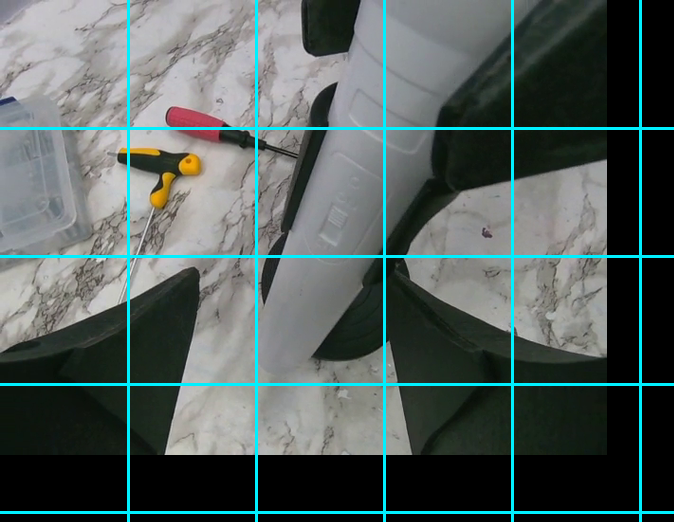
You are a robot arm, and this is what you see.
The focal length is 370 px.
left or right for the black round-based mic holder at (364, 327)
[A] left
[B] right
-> B
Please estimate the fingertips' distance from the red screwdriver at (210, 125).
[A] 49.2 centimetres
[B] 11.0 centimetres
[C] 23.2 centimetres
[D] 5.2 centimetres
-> C
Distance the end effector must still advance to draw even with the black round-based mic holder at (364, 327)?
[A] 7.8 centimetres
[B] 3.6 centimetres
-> B
